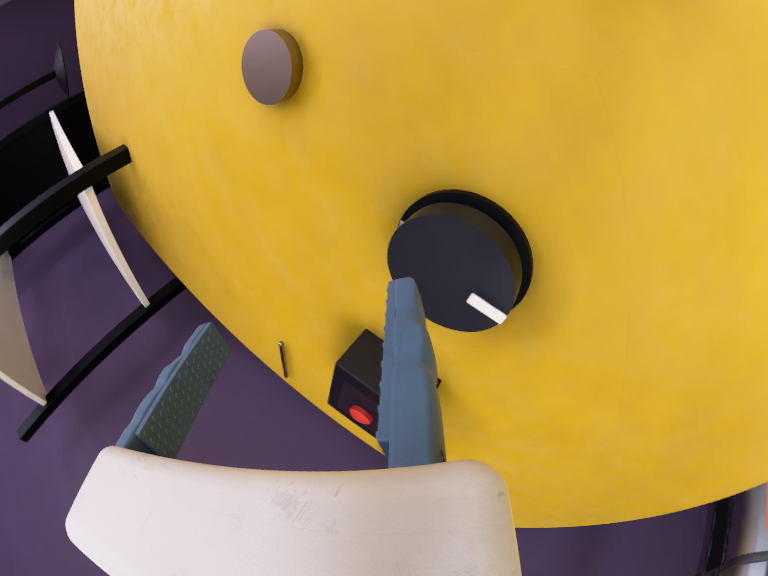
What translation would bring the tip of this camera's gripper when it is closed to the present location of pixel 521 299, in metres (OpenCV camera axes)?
(0.078, 0.001, 0.038)

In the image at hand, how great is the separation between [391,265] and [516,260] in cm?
7.6

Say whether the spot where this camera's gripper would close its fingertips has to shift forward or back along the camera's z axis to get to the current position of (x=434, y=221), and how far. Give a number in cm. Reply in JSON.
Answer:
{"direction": "forward", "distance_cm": 1.8}

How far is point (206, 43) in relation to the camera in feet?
0.596

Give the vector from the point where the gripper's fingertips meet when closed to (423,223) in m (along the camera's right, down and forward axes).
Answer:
(0.017, -0.040, 0.023)

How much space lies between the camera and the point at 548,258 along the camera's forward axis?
0.506ft

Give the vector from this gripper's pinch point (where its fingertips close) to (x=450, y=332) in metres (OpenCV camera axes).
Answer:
(0.048, 0.028, 0.100)

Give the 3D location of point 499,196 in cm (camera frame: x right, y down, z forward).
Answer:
(6.0, -4.8, 15.0)

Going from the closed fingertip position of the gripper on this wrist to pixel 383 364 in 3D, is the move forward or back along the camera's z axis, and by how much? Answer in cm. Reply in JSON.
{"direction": "back", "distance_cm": 4.7}

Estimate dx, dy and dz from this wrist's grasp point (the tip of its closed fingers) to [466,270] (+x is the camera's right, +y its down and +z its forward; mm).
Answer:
(40, -15, 26)

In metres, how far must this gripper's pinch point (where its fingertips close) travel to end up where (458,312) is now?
0.064

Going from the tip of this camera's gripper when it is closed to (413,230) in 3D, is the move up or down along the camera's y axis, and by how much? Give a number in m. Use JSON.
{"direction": "up", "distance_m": 0.037}

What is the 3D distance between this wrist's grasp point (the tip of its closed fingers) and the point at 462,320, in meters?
0.068

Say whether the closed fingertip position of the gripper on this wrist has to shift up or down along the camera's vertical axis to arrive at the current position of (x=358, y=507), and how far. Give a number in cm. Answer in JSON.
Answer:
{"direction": "down", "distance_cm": 3.1}

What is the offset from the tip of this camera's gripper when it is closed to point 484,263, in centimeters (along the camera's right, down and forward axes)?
(4.7, -1.9, 1.6)

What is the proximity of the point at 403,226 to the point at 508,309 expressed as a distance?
0.241 feet

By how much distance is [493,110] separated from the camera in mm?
124

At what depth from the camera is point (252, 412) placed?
32.84 inches

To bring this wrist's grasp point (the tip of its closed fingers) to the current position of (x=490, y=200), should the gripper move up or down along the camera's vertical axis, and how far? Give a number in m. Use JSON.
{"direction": "up", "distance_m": 0.052}

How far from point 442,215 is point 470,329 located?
7.6 centimetres
